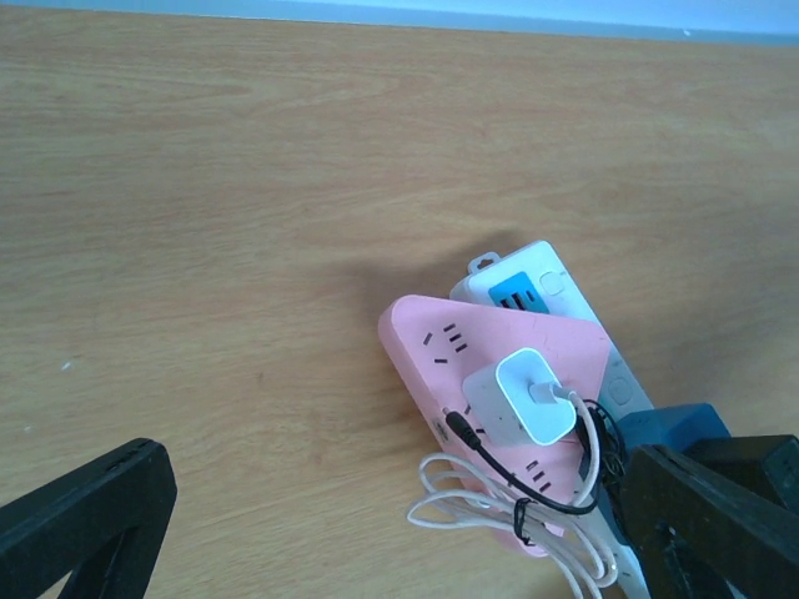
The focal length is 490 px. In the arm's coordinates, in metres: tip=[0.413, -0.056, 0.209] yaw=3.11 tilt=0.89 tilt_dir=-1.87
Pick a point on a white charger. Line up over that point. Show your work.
White charger: pixel (519, 404)
Where the gripper would land: (291, 486)
Offset right in the image ~ 0.085 m
Offset up in the image ~ 0.034 m
Image right, in the arm's axes = (cos(yaw), sin(yaw)) = (cos(3.11), sin(3.11)) = (-1.000, 0.032)
Image up, in the arm's axes = (-sin(yaw), cos(yaw)) = (-0.032, -1.000)
Move = offset right * image right + offset up * image up = 0.085 * (-1.000, 0.032) + 0.034 * (-0.032, -1.000) = (-0.086, -0.031) m
Target = tip + move = (0.413, -0.056) + (-0.086, -0.031) = (0.327, -0.087) m
Length of the move = sqrt((-0.086)**2 + (-0.031)**2) = 0.091 m
Lined up to begin with (within 0.02 m)? 0.091 >= 0.02, so no
